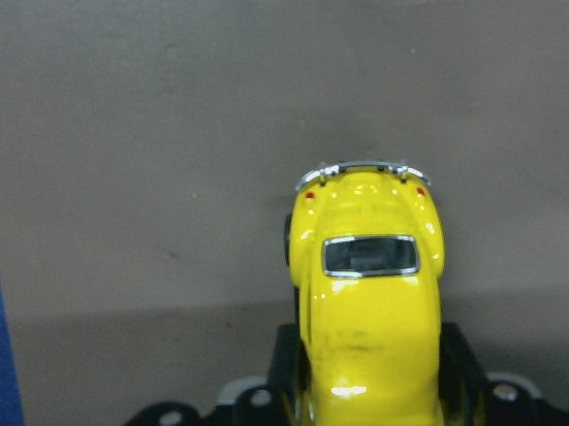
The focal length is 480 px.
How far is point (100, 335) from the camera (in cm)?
17.2
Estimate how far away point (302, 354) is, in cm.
13.9
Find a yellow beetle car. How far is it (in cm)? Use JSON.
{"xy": [366, 251], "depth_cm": 13.6}
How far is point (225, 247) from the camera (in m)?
0.168
